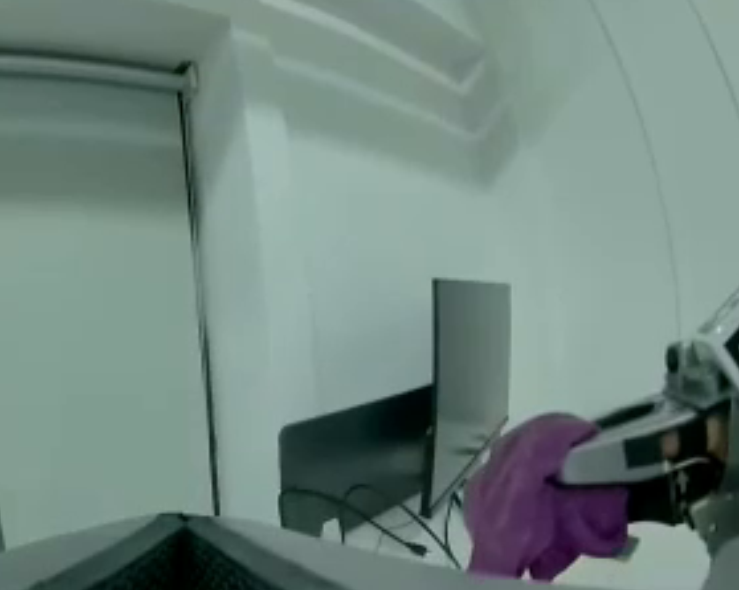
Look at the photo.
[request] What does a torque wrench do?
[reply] It tightens a fastener to a chosen torque.
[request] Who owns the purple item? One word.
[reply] Unknown
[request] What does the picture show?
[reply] A robot arm appears to hold a purple cloth near dark flat panels and black cables in a pale room with a window blind.
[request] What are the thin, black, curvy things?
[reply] Black cables
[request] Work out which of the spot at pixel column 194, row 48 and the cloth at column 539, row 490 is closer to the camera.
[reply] The cloth at column 539, row 490
